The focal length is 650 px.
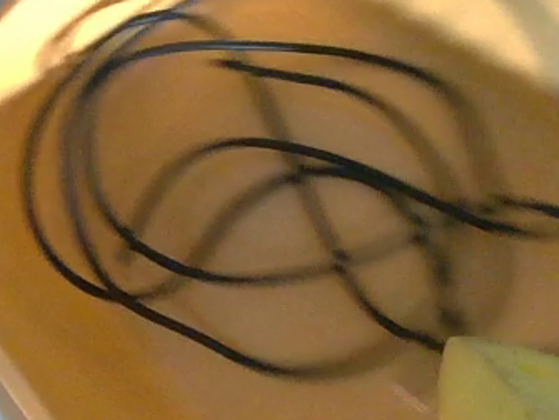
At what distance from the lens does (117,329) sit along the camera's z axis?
214 mm

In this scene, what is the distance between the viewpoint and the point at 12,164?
19.6 centimetres

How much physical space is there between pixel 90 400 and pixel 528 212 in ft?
0.460

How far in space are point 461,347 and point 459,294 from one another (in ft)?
0.395

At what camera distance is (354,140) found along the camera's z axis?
22.0cm

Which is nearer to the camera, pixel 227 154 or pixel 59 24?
pixel 59 24

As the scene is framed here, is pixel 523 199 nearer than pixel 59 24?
No

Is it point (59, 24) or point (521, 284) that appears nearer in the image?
point (59, 24)

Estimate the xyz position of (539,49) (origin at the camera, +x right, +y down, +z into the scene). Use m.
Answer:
(0.068, -0.043, 0.177)

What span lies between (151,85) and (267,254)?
0.073 metres

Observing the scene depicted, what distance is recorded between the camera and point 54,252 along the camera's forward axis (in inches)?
8.14

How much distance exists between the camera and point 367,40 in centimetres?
22.4

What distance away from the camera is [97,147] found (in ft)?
0.742

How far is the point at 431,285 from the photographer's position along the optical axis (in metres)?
0.211

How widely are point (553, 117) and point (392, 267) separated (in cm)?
6.5

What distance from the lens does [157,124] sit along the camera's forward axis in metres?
0.228

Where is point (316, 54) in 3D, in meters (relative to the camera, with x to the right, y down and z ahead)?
(0.013, -0.055, 0.226)

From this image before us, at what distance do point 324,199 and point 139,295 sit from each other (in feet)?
0.229

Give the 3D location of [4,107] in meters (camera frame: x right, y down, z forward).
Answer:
(-0.083, -0.030, 0.185)

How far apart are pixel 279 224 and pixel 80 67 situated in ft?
0.278

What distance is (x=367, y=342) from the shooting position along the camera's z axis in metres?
0.211
